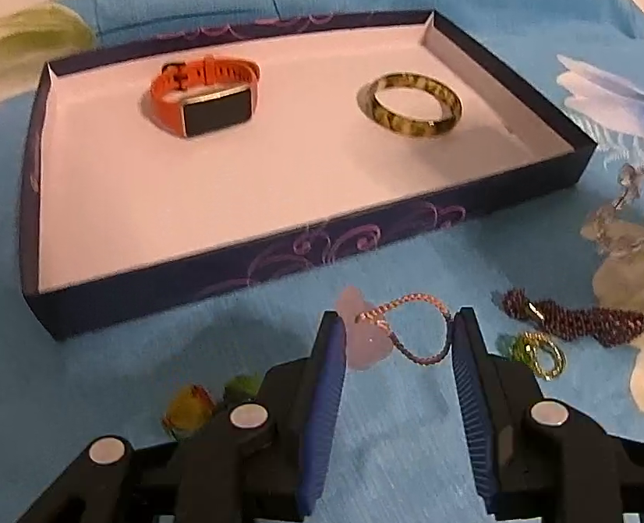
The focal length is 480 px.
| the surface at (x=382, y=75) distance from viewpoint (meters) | 0.315 |
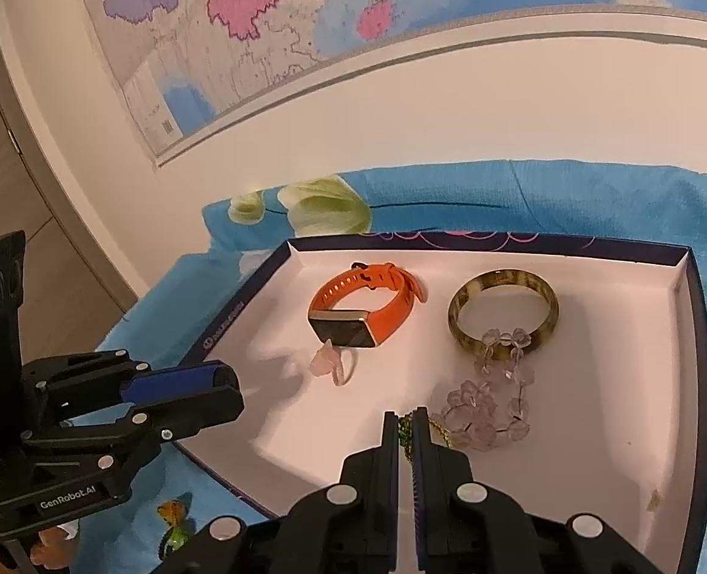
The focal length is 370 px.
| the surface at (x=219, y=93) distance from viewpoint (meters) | 0.374 |
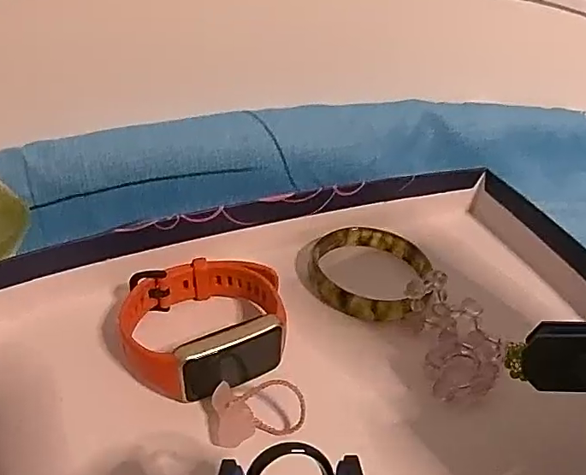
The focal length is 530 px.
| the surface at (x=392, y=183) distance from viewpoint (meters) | 0.279 |
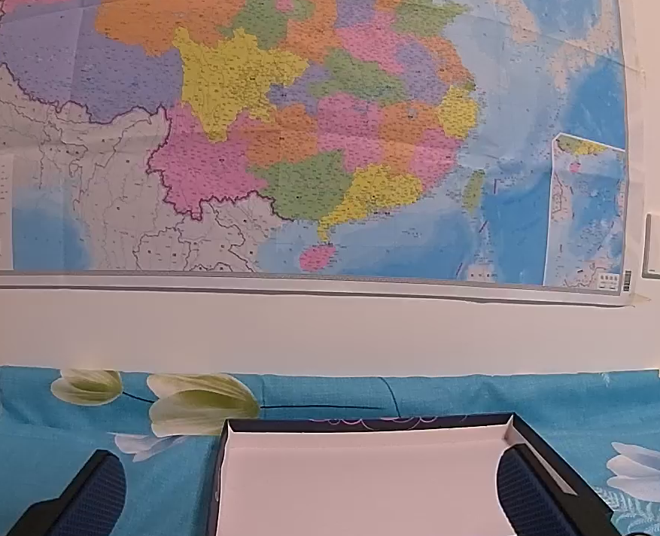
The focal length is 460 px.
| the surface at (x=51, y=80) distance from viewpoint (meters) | 0.429 |
